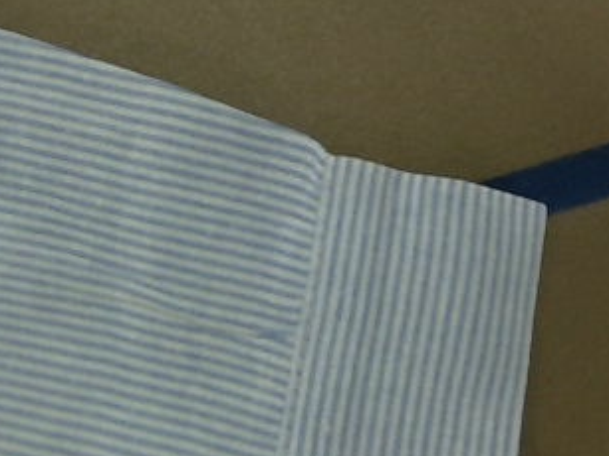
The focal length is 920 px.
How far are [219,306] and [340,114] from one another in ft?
0.146

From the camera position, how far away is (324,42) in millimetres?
181

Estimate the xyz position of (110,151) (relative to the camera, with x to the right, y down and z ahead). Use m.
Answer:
(-0.038, -0.015, 0.179)

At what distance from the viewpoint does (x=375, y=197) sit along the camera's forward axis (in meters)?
0.177

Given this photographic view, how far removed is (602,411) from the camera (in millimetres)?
177

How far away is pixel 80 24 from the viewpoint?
0.184 meters

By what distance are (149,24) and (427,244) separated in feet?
0.233

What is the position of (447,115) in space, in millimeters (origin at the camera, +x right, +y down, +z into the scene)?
(28, -22, 180)

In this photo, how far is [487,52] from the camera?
18.0 centimetres

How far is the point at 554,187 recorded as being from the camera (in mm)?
178

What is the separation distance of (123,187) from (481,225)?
0.227 feet

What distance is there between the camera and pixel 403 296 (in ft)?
0.580

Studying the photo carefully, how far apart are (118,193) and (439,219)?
0.205 feet

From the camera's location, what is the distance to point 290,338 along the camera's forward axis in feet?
0.580

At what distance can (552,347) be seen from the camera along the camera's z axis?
178 millimetres

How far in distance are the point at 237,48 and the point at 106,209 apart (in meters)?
0.041

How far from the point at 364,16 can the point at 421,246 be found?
47 mm

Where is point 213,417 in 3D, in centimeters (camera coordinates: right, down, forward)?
(-1.8, 3.6, 17.8)
